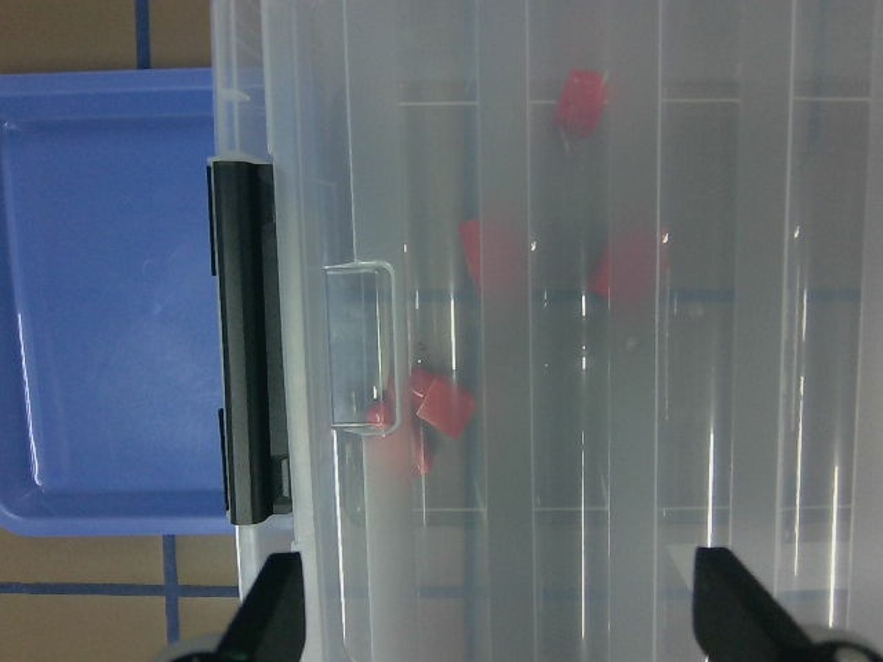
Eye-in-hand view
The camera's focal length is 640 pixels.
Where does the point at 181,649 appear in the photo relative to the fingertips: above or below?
below
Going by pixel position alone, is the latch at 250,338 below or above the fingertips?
above
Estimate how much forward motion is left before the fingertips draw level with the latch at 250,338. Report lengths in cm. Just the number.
14.8
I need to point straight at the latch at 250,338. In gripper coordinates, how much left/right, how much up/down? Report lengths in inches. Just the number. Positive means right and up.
(-4.2, 1.5)
